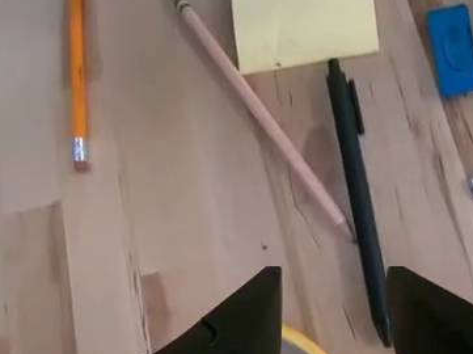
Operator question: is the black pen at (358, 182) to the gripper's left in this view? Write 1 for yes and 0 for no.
0
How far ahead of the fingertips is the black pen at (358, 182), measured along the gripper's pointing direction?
10.3 cm
